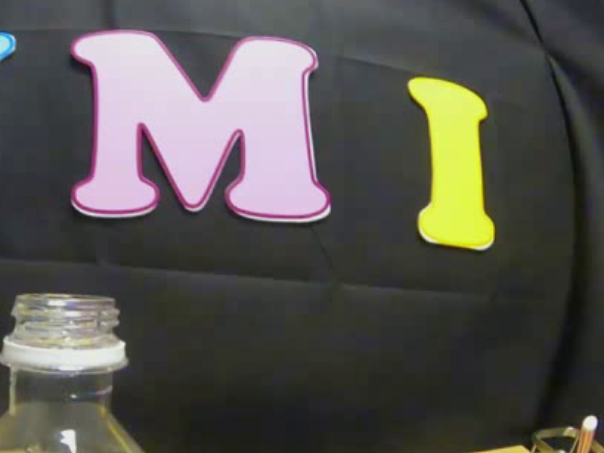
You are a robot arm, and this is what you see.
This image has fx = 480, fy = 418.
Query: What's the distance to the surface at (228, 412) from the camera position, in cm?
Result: ~59.9 cm
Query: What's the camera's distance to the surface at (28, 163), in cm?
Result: ~54.0 cm
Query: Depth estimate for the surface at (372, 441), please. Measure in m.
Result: ~0.670 m
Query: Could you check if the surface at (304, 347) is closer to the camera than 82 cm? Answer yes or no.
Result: yes
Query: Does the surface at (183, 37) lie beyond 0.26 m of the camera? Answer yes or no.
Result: yes
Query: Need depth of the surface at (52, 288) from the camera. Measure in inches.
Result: ~21.1 in
